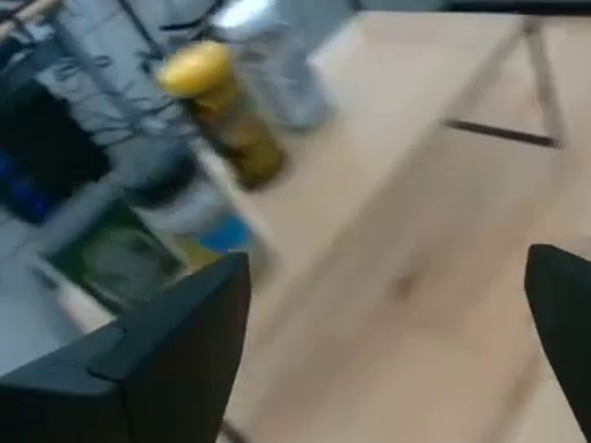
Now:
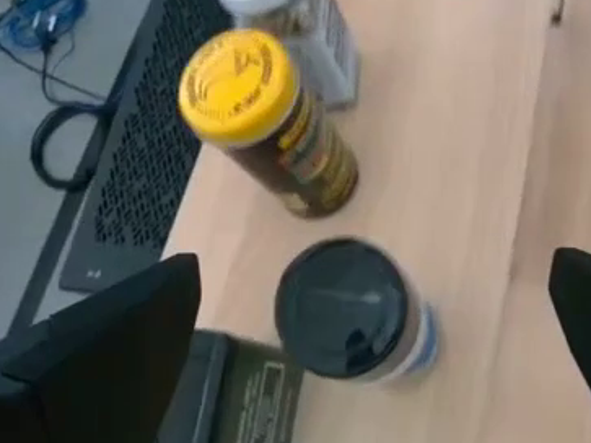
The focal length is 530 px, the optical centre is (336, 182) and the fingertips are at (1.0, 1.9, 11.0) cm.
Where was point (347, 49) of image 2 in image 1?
[312, 93]
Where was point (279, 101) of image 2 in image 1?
[202, 74]
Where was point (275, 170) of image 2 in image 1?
[203, 124]
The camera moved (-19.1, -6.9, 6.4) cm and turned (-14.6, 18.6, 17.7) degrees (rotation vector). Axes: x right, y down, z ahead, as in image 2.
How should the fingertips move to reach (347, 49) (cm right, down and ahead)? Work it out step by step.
Same point in image 1: (312, 93)
Lens distortion: small
Corrected for the turn = (312, 93) rotated by (14.6, -18.6, -17.7) degrees = (68, -25)
Parallax in x = 68 - 347 = -279 px
Pixels from centre = 68 - 336 = -268 px
Depth = (focal length * move right - pixels from centre * move ahead) / parallax = (530 * (-19.1) - (-268) * 6.4) / (-279) = (-10123 - (-1715.2)) / (-279) = -8407.8 / (-279) = 30.1 cm
Right of the camera = (x - centre x) * depth / focal length = (347 - 336) * 30.1 / 530 = 0.6 cm
Down from the camera = (y - centre y) * depth / focal length = (49 - 182) * 30.1 / 530 = -7.6 cm
Offset = (right, down, depth) - fingertips = (0.6, -7.6, 30.1) - (1.0, 1.9, 11.0) = (-0.4, -9.5, 19.1) cm
Between the fingers? no
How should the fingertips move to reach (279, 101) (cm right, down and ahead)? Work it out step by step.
Same point in image 1: (202, 74)
Lens distortion: small
Corrected for the turn = (202, 74) rotated by (14.6, -18.6, -17.7) degrees = (-87, -18)
Parallax in x = -87 - 279 = -366 px
Pixels from centre = -87 - 336 = -423 px
Depth = (focal length * move right - pixels from centre * move ahead) / parallax = (530 * (-19.1) - (-423) * 6.4) / (-366) = (-10123 - (-2707.2)) / (-366) = -7415.8 / (-366) = 20.3 cm
Right of the camera = (x - centre x) * depth / focal length = (279 - 336) * 20.3 / 530 = -2.2 cm
Down from the camera = (y - centre y) * depth / focal length = (101 - 182) * 20.3 / 530 = -3.1 cm
Offset = (right, down, depth) - fingertips = (-2.2, -3.1, 20.3) - (1.0, 1.9, 11.0) = (-3.2, -5.0, 9.3) cm
Between the fingers? no
